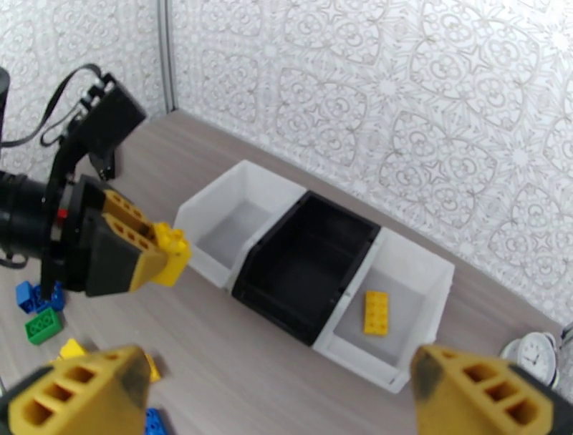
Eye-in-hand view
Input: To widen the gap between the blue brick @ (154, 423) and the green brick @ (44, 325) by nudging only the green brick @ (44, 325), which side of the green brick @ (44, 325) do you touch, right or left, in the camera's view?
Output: right
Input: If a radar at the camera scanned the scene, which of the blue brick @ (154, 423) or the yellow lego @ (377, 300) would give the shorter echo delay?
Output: the blue brick
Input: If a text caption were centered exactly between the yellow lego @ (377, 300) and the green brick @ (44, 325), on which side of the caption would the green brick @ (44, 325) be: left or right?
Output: left
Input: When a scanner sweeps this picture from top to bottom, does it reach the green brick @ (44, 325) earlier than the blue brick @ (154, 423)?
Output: yes
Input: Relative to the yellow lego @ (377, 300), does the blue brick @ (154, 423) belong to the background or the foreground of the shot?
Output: the foreground
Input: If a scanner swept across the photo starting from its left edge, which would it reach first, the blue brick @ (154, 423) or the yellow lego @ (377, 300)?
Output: the blue brick
